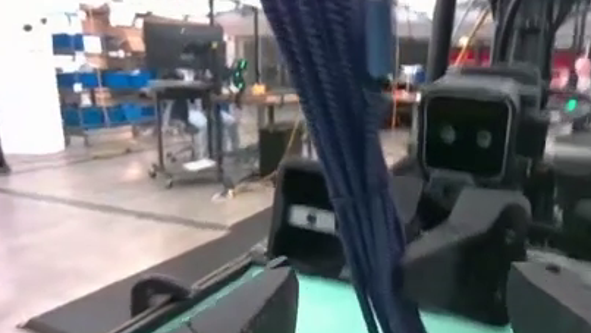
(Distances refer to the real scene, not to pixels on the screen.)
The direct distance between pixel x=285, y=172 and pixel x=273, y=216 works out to 2.7 centimetres.
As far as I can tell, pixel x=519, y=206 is 19.0 centimetres from the camera.
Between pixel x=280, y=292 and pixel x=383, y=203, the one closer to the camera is pixel x=280, y=292.
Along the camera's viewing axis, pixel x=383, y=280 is 14.8 centimetres out.
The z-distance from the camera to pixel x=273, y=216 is 27.2 centimetres.
